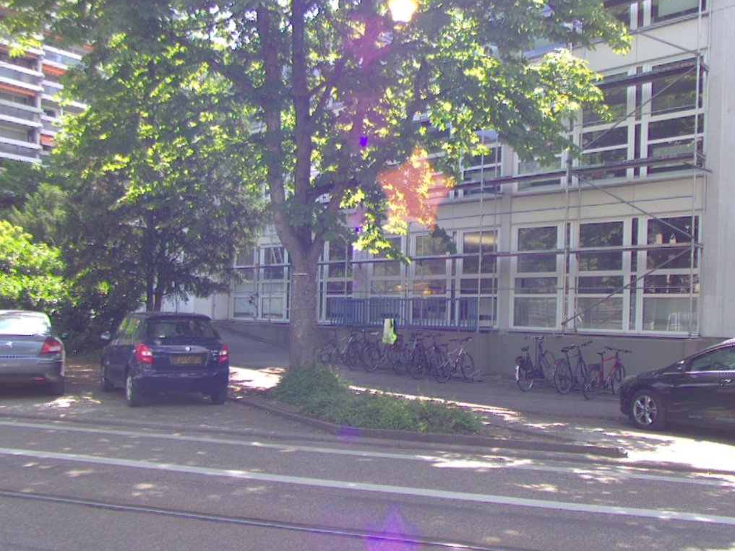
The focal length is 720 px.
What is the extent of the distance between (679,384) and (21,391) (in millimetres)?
11006

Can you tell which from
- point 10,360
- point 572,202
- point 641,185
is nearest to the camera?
point 10,360

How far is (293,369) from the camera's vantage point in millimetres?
12390

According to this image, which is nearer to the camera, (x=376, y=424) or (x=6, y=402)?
(x=376, y=424)

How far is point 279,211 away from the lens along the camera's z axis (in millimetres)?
12212

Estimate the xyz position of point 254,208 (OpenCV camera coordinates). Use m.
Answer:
(-2.81, -1.58, 17.67)

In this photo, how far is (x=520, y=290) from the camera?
20.8 meters

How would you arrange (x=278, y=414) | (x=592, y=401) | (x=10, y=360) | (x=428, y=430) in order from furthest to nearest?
(x=592, y=401)
(x=10, y=360)
(x=278, y=414)
(x=428, y=430)

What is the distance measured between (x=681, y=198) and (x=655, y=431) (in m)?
8.71

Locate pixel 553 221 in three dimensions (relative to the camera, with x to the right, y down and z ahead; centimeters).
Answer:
(507, -140, 1980)

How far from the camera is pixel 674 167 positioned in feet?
59.0

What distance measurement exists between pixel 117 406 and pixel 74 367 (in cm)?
706

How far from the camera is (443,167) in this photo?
51.8 ft

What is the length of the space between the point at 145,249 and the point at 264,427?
8.87 m

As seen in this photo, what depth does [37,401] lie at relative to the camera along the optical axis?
37.3ft

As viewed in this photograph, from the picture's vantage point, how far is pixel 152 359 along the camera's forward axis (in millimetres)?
10952

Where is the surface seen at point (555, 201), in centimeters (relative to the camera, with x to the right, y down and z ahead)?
(507, -193, 1972)

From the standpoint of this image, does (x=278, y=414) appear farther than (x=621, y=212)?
No

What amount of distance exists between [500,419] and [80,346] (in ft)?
41.6

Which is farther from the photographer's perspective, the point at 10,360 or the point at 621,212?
the point at 621,212

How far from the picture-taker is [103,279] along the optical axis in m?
17.9

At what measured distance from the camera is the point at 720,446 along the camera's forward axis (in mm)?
9260

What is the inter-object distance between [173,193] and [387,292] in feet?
32.1
